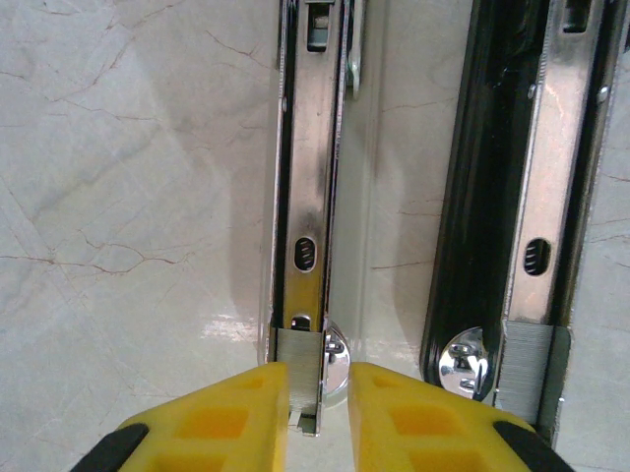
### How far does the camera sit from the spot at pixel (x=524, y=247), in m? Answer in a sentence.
The depth of the spot at pixel (x=524, y=247) is 0.092 m.

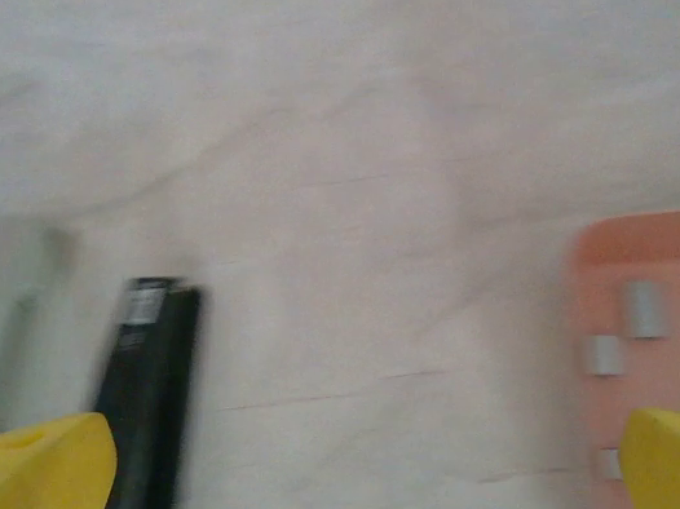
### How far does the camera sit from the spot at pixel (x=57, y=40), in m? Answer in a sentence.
The depth of the spot at pixel (x=57, y=40) is 0.390 m.

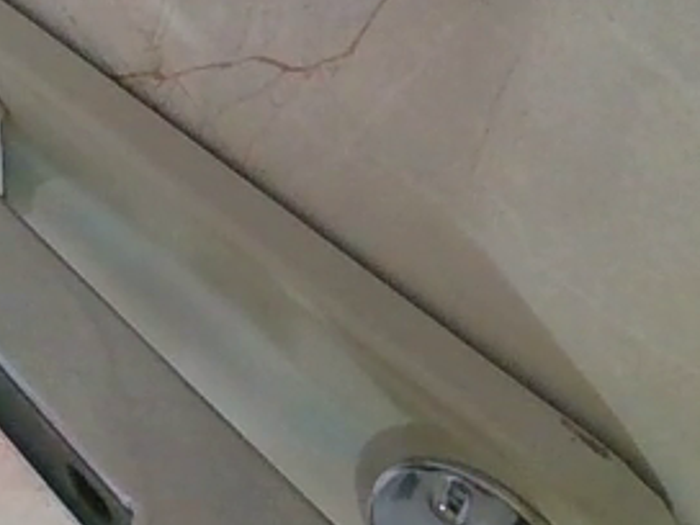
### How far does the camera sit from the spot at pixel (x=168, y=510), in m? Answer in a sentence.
The depth of the spot at pixel (x=168, y=510) is 0.096 m.

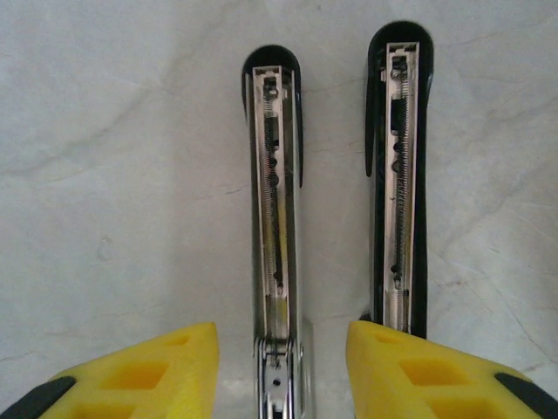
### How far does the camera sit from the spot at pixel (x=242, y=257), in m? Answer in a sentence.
The depth of the spot at pixel (x=242, y=257) is 0.192 m.

